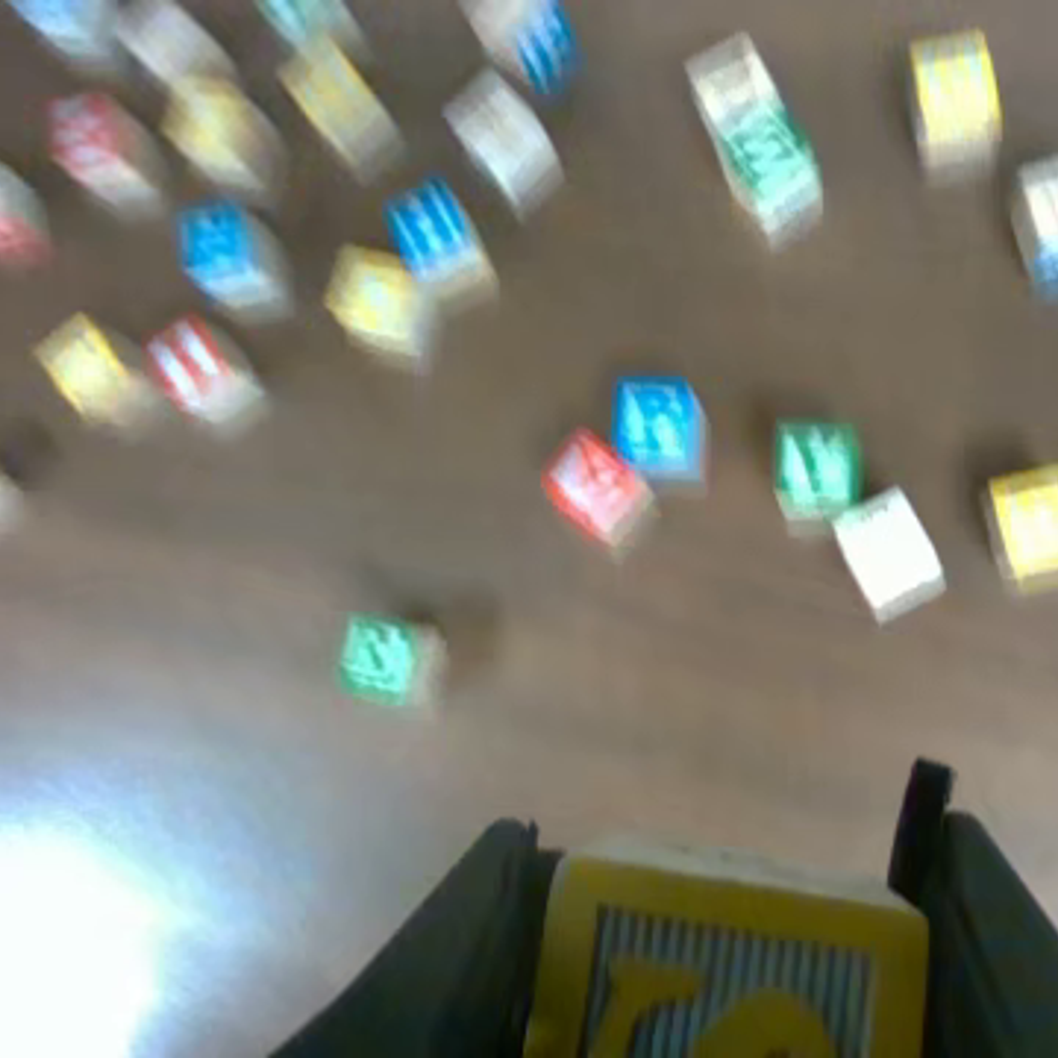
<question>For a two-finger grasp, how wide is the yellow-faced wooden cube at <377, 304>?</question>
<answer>About 46 mm.</answer>
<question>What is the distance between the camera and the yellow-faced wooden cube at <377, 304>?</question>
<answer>About 422 mm.</answer>
